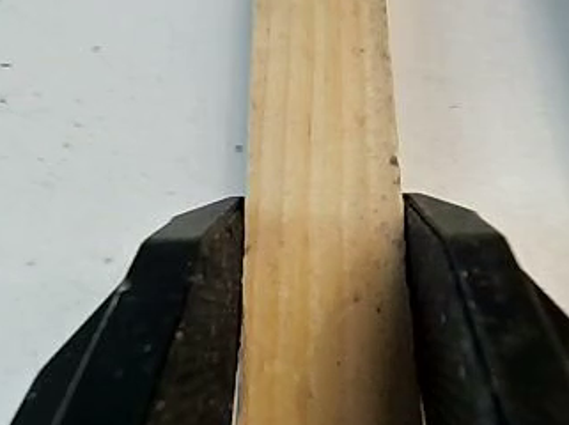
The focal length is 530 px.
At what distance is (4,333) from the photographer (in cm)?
10.6

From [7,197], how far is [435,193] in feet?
0.293

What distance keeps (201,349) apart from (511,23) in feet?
0.327

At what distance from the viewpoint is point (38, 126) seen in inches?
4.68

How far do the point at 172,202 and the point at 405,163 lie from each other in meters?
0.050

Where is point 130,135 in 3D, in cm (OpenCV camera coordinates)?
(-3.3, -1.7, 11.7)

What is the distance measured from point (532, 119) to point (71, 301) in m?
0.101

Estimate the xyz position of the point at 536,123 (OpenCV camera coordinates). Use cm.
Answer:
(5.4, -1.9, 11.1)

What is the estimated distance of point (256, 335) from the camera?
8.8 centimetres

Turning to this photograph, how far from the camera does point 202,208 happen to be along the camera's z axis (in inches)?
3.65

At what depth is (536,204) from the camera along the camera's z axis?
0.348 feet

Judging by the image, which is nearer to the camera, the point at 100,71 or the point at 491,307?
the point at 491,307

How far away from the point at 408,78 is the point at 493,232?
54 millimetres

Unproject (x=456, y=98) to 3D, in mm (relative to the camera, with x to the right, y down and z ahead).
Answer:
(38, -25, 115)

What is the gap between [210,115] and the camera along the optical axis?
11.8cm

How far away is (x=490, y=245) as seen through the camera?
7.2 centimetres

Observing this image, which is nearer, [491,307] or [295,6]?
[491,307]

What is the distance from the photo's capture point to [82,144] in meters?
0.117

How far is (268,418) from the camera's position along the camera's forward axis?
0.278 feet

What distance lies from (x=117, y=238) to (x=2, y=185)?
2.8 centimetres
